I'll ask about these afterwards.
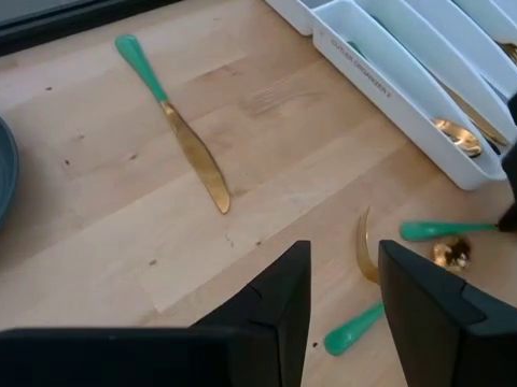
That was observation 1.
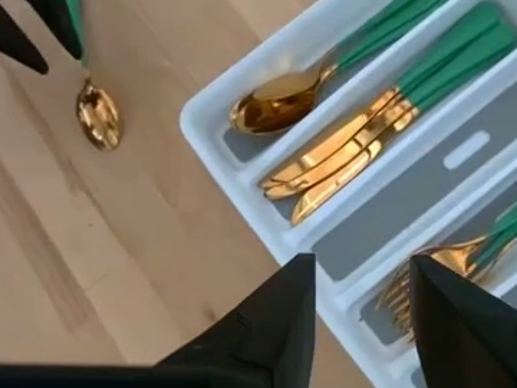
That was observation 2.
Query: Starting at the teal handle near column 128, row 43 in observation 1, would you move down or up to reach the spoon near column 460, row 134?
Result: down
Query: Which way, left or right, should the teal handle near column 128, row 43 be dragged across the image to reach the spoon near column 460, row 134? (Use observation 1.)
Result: right
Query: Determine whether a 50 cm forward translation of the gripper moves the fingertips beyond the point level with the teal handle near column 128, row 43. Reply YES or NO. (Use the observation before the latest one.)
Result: YES
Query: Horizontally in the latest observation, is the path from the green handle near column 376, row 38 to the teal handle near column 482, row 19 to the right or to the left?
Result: right
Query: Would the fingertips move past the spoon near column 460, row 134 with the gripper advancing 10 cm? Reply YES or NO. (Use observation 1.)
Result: NO
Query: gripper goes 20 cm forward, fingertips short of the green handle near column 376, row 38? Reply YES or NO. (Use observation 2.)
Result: YES
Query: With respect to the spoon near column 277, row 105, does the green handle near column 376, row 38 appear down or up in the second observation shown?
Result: up
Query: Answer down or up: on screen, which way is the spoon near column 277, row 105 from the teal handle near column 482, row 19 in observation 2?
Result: down
